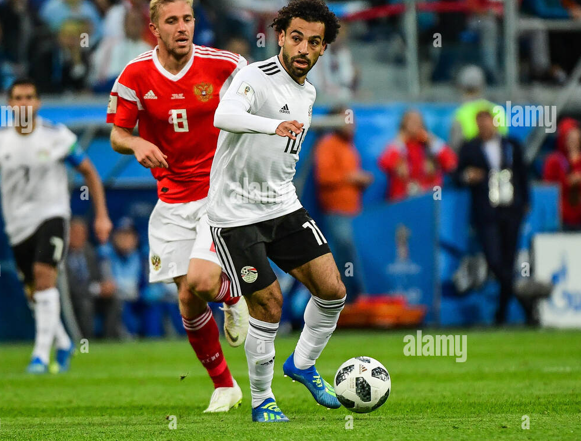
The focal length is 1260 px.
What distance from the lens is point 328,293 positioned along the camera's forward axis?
287 inches

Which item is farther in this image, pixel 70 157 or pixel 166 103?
pixel 70 157

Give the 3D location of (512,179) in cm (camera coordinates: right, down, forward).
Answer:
(287, -54, 1637)

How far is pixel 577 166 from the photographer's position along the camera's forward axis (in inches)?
674

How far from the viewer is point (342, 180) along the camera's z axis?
16.5 meters

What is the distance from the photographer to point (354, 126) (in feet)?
55.1

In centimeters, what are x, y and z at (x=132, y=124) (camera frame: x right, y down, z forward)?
(-103, -63, 820)

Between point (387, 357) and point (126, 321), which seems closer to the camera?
point (387, 357)

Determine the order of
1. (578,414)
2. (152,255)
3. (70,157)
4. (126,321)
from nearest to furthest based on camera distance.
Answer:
1. (578,414)
2. (152,255)
3. (70,157)
4. (126,321)

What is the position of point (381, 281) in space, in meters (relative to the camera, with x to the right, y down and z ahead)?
(1.20, 0.80, 16.55)

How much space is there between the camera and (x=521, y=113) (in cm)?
1744

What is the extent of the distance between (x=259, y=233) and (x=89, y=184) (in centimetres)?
450

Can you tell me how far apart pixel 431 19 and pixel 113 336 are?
6081mm

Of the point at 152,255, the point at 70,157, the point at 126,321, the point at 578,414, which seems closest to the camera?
the point at 578,414

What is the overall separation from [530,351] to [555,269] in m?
3.73

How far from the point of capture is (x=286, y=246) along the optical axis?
729cm

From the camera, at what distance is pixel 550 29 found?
17.9 m

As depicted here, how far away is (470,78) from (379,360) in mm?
5801

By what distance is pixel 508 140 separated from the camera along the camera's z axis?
16.5 meters

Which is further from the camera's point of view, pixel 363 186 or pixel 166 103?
pixel 363 186

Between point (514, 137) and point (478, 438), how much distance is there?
36.7ft

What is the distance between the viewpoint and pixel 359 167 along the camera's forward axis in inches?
667

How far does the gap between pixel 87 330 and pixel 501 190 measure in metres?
5.63
